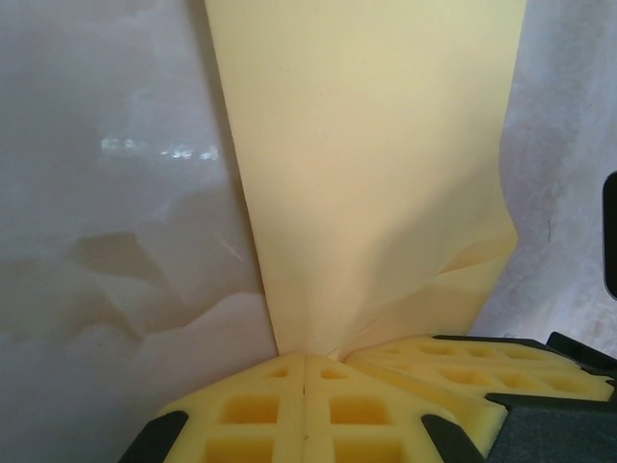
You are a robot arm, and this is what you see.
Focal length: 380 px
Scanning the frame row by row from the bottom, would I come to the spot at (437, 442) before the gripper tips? yes
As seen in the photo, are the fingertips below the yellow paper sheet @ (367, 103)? yes
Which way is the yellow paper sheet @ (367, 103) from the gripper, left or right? right
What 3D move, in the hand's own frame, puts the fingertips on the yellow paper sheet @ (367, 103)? right 0.014 m, up 0.061 m, forward 0.019 m
